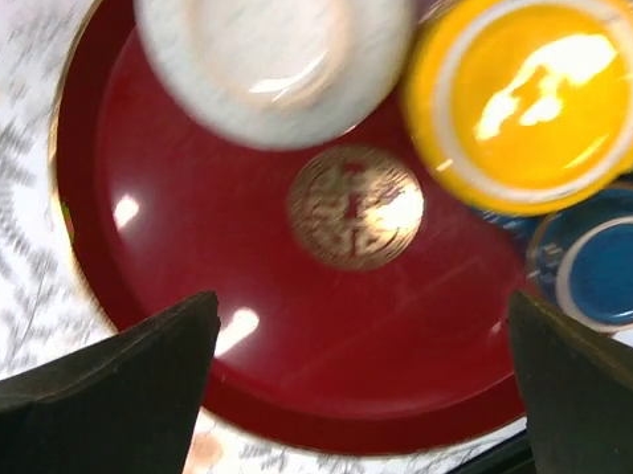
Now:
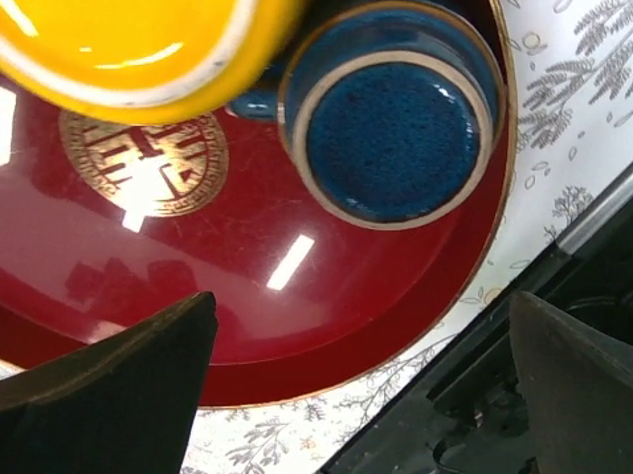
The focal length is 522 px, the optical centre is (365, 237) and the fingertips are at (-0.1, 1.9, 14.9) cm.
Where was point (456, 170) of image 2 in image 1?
out of view
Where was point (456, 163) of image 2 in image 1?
out of view
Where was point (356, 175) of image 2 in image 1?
[592, 284]
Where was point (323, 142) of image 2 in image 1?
[585, 257]
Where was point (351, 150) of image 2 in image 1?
[597, 267]
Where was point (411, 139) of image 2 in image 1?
out of view
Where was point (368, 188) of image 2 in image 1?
[593, 294]
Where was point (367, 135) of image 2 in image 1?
[610, 262]
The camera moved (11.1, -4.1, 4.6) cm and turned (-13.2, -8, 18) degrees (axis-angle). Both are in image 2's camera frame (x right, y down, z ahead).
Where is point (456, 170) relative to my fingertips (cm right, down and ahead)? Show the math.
Match in image 1: out of view, so can't triangulate
Estimated depth ≈ 13.5 cm
Right of the camera = (x - centre x) * depth / focal length = (456 - 365) * 13.5 / 522 = 2.4 cm
Down from the camera = (y - centre y) * depth / focal length = (170 - 237) * 13.5 / 522 = -1.7 cm
Offset = (right, down, depth) - fingertips = (2.4, -1.7, 13.5) - (-0.1, 1.9, 14.9) = (2.5, -3.6, -1.4) cm
If I closed now, would that point be between the fingertips? no
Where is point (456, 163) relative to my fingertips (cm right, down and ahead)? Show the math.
Match in image 1: out of view, so can't triangulate
Estimated depth ≈ 13.4 cm
Right of the camera = (x - centre x) * depth / focal length = (456 - 365) * 13.4 / 522 = 2.3 cm
Down from the camera = (y - centre y) * depth / focal length = (163 - 237) * 13.4 / 522 = -1.9 cm
Offset = (right, down, depth) - fingertips = (2.3, -1.9, 13.4) - (-0.1, 1.9, 14.9) = (2.4, -3.8, -1.5) cm
If I closed now, would that point be between the fingertips? no
